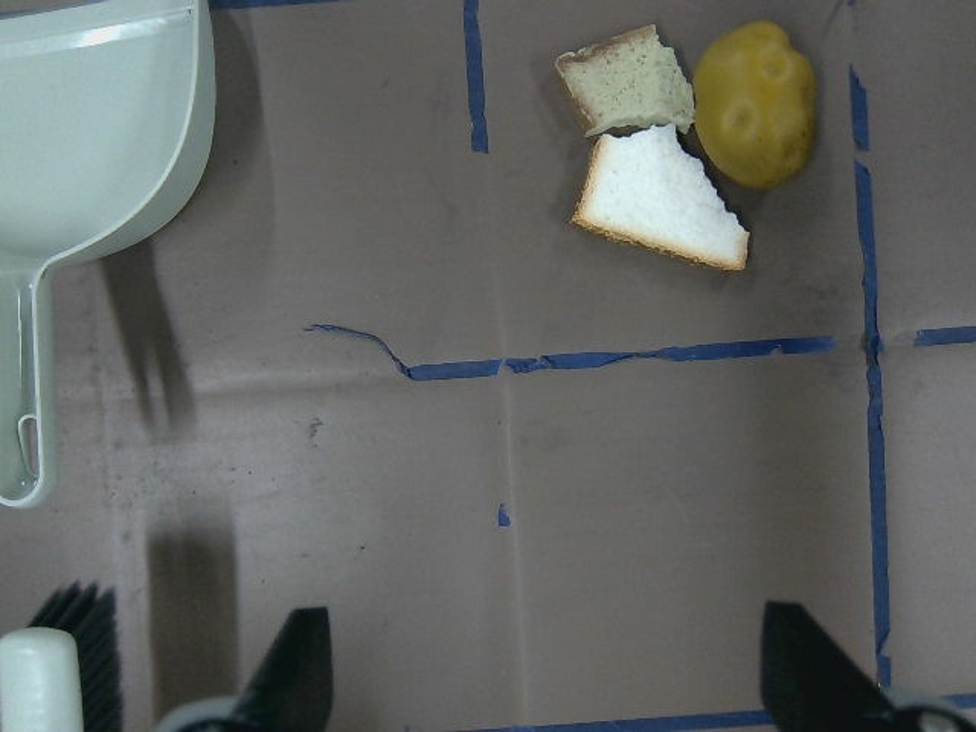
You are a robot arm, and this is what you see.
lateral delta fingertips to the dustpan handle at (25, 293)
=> Left by 10.4 inches.
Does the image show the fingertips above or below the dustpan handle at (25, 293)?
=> Below.
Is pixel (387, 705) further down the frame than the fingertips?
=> Yes.
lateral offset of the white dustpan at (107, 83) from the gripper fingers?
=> Left by 9.8 inches.
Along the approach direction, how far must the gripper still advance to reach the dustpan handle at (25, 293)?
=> 9.0 inches.
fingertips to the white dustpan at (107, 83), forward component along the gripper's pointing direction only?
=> 11.7 inches.
